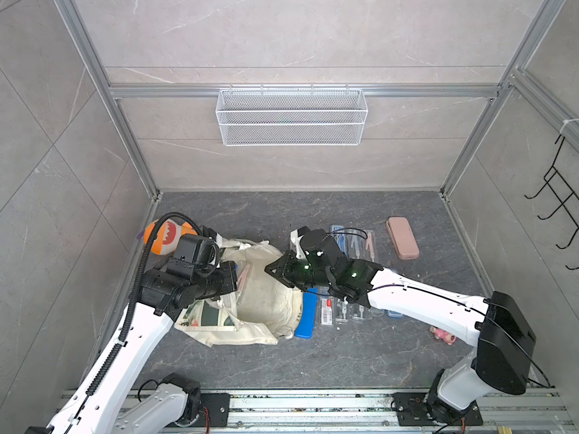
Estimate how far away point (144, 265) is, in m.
0.502
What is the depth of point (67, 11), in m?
0.762
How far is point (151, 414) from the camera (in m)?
0.542
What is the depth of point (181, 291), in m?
0.494
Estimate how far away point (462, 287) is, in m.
0.973
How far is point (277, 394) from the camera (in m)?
0.784
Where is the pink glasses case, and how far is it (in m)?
(406, 246), 1.044 m
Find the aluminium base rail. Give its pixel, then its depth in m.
(501, 410), 0.764 m
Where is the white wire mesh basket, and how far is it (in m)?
(312, 112), 0.925 m
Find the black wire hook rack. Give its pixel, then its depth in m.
(553, 180), 0.788 m
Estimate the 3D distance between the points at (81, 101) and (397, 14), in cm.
87.4
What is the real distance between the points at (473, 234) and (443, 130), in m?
0.391
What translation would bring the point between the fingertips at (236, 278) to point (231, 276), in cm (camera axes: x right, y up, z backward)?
0.6, 2.5, 10.7
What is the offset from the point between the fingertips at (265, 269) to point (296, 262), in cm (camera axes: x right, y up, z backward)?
7.4, 3.0, 7.6
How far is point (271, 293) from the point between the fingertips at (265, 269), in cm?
15.4
